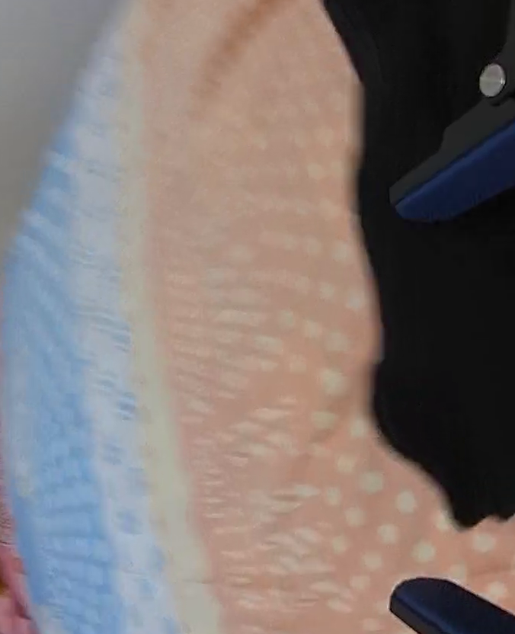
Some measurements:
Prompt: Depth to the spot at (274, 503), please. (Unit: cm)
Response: About 25.8 cm from the camera.

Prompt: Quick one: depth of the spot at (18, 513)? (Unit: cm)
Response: The depth is 96.8 cm.

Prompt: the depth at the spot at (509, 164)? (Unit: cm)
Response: About 8.1 cm.

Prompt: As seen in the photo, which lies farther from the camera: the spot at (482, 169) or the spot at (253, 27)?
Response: The spot at (253, 27) is more distant.

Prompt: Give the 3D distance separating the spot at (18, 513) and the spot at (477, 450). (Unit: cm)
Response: Straight line: 114.9 cm.

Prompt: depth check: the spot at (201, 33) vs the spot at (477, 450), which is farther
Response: The farther one is the spot at (201, 33).

